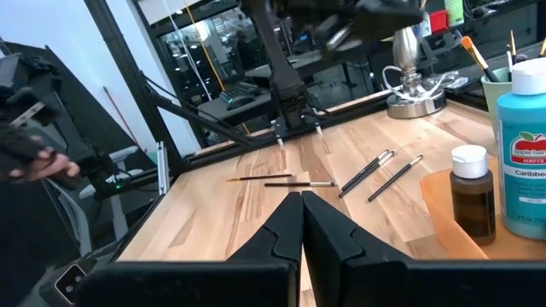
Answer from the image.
For alignment with the green cup seen at <496, 89>, the direction of travel is right.
For pointing at the tall teal bottle seen at <522, 105>, the required shift in the wrist image is up.
Moving straight along its axis, the tool tip reaches the level of the small brown bottle seen at <471, 176> after 13 centimeters.
